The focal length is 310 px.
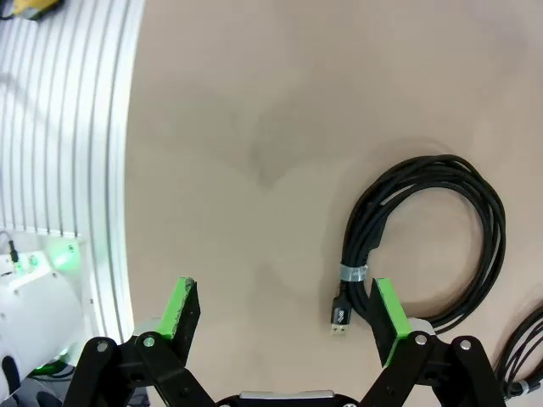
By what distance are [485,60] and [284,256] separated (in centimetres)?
24.0

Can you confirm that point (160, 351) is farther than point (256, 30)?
No

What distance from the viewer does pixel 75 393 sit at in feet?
0.21

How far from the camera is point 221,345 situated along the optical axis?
24.1 cm

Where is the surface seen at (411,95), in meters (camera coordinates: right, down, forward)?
(0.104, -0.087, 0.204)

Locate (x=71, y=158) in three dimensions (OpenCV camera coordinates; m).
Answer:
(-0.282, -0.075, 0.363)

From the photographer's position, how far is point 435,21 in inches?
7.54

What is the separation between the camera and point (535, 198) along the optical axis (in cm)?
21.3

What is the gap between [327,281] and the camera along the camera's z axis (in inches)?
9.00

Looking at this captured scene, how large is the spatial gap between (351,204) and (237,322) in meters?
0.13

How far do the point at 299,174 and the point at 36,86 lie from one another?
43.9 centimetres

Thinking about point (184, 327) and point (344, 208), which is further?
point (344, 208)

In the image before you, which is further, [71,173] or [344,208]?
[71,173]

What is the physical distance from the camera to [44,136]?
0.36 metres

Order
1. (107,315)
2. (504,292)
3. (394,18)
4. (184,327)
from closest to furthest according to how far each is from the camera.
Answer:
(184,327) < (394,18) < (504,292) < (107,315)

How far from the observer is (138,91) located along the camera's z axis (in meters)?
0.21

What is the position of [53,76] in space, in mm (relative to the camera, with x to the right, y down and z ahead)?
(-328, -201, 344)

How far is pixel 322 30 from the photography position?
198mm

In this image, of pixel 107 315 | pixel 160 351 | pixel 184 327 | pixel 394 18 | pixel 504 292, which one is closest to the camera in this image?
pixel 160 351

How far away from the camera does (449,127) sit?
8.12 inches

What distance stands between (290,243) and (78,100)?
1.178 ft

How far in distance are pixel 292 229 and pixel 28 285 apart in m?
0.38

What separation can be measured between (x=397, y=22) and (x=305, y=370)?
0.30 meters
